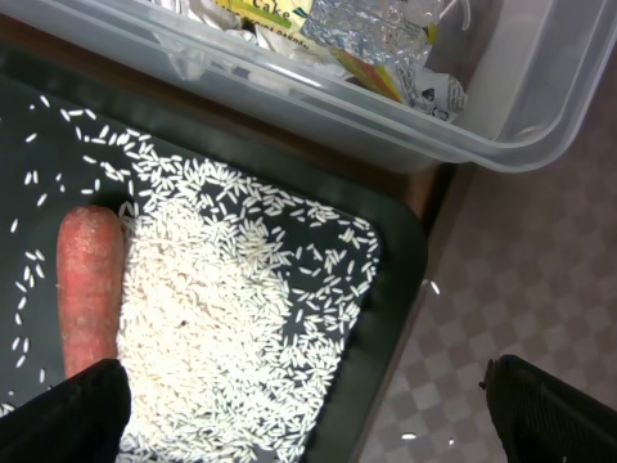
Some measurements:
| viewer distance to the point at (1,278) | 20 cm |
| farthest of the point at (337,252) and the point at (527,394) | The point at (337,252) |
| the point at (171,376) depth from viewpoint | 20 cm |
